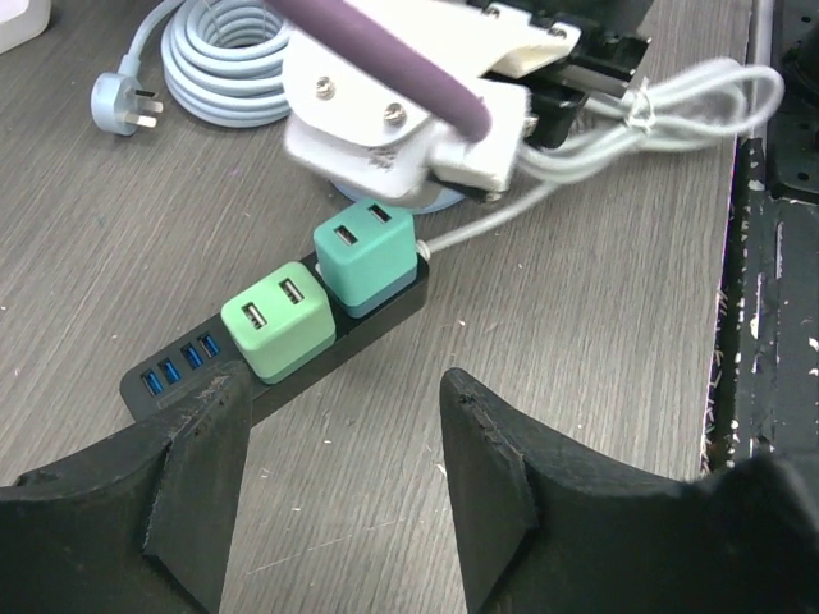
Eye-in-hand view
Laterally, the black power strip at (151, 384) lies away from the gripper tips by 9 centimeters to the left.
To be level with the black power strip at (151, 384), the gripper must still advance 6 centimeters.
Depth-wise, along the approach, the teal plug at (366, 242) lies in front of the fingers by 8 centimeters.
